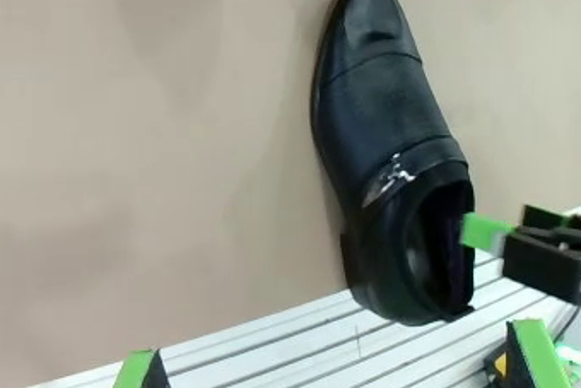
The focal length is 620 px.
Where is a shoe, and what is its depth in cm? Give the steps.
Location: (392, 166)
Edges: (323, 168), (453, 138)
Span in the image = √((453 − 323)² + (168 − 138)²) = 133 px
Actual span ≈ 10.2 cm
Depth = focal length × actual span / span in the image = 620 × 10.2 / 133 = 47.5 cm
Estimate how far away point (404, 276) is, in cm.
44.2
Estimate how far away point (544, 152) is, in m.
0.652
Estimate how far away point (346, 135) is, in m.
0.460
